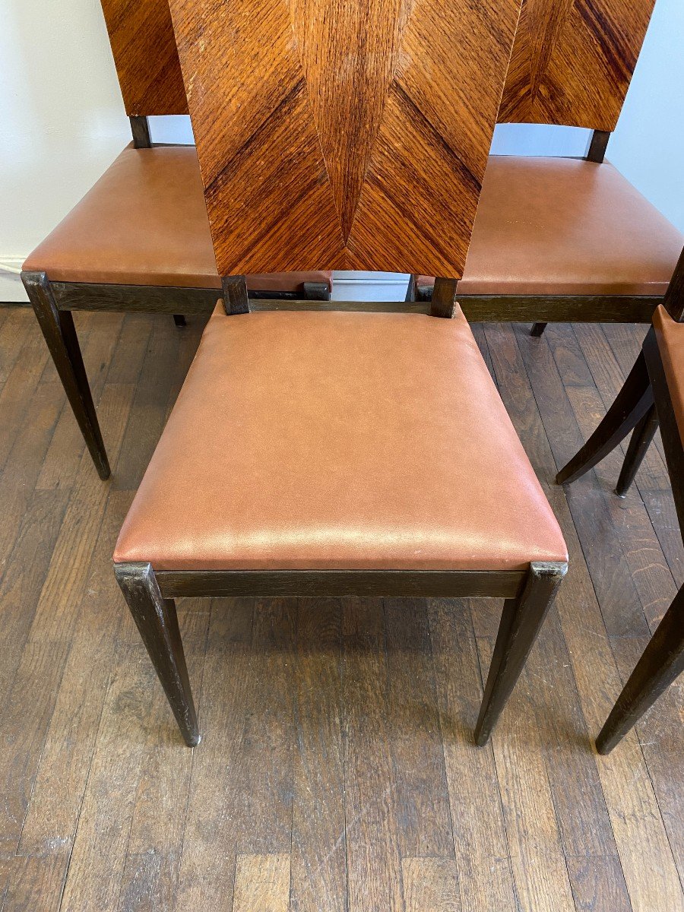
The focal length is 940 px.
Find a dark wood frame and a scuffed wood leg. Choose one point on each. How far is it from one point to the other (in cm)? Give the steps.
Dark wood frame: pixel (340, 582), depth: about 103.4 cm
Scuffed wood leg: pixel (67, 364), depth: about 146.8 cm
Difference across the image: about 51.4 cm
Depth difference = 146.8 - 103.4 = 43.4 cm
Total distance = sqrt(difference across the image^2 + depth difference^2) = sqrt(51.4^2 + 43.4^2) = 67.3 cm
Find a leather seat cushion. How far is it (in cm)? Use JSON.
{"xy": [340, 454], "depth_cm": 104.9}
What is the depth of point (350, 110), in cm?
109.4
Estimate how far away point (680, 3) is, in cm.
160.8
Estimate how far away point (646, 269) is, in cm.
132.1
